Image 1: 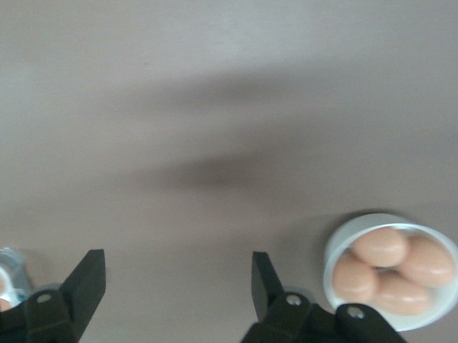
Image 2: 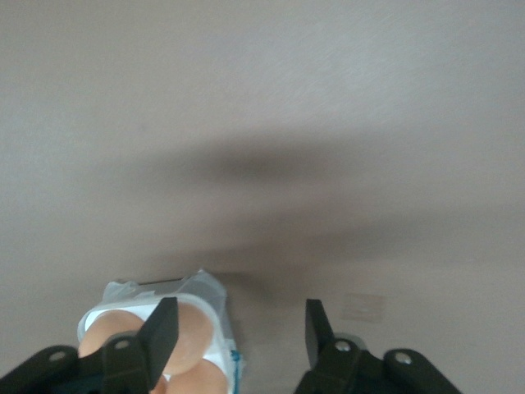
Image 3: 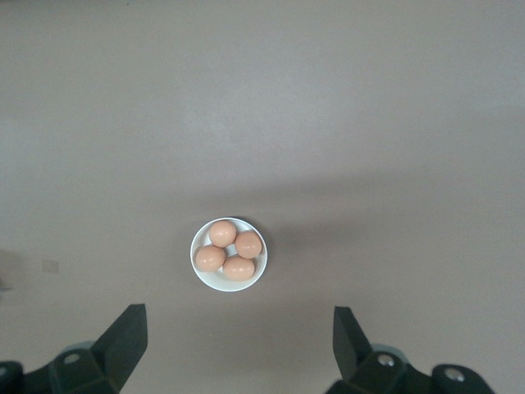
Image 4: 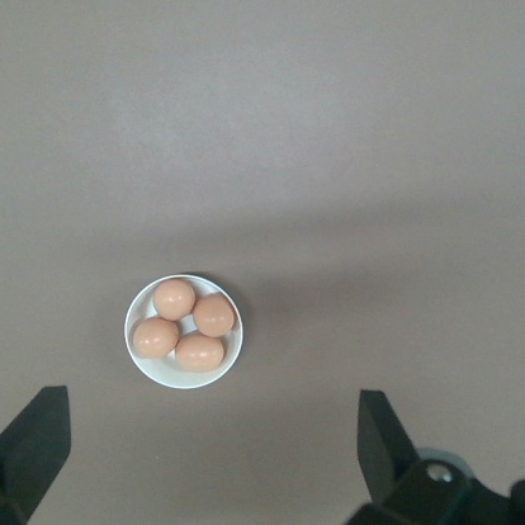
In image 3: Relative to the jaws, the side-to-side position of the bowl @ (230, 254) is 0.042 metres to the left.
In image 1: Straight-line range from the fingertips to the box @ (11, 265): 0.325 metres.
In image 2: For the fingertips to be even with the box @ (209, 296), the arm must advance 0.053 metres.
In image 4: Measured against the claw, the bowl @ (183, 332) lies left.
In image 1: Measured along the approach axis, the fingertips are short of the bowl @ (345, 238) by 0.130 metres.
